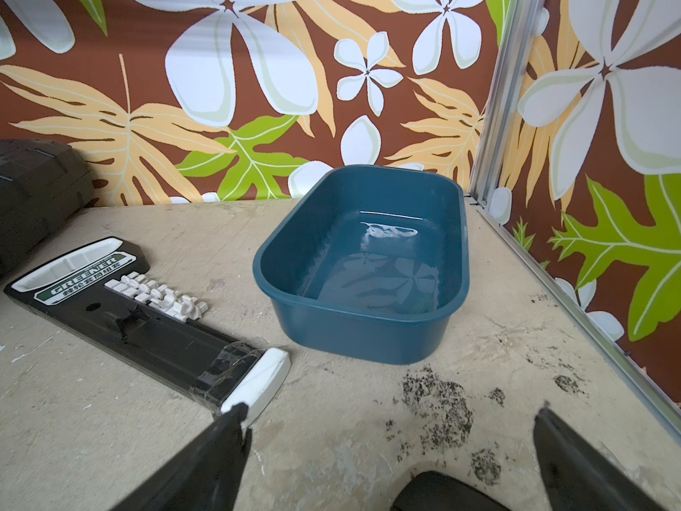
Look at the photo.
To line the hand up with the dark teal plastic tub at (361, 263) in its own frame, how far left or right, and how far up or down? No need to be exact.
left 28 mm, down 65 mm
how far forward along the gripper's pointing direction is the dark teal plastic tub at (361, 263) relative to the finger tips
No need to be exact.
234 mm
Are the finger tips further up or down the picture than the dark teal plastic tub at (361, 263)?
down
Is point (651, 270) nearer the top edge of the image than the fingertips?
yes
